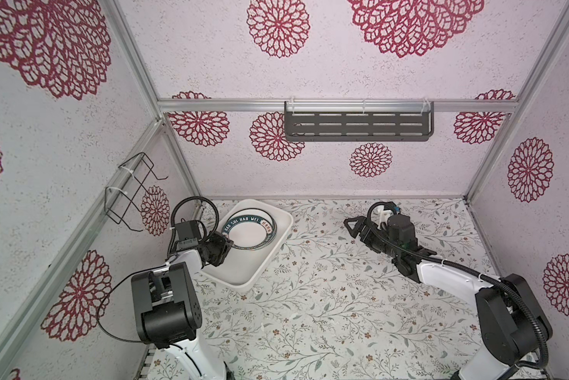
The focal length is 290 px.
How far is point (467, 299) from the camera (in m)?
0.550
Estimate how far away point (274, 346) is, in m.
0.851
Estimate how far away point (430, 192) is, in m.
1.285
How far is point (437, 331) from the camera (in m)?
0.879
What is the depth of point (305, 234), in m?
1.126
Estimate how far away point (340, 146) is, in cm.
110.8
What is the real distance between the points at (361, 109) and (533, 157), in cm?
57.7
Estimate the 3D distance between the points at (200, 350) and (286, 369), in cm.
33.2
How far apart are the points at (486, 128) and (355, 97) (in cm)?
50.5
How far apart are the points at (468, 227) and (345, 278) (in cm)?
55.1
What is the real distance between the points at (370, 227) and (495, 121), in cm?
65.8
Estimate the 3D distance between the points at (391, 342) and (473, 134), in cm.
80.4
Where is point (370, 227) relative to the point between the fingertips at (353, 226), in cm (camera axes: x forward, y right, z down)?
-10.6, 3.3, 0.2
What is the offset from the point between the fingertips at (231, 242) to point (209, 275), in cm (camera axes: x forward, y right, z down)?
-7.5, -4.7, 10.1
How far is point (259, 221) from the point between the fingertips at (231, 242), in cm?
14.1
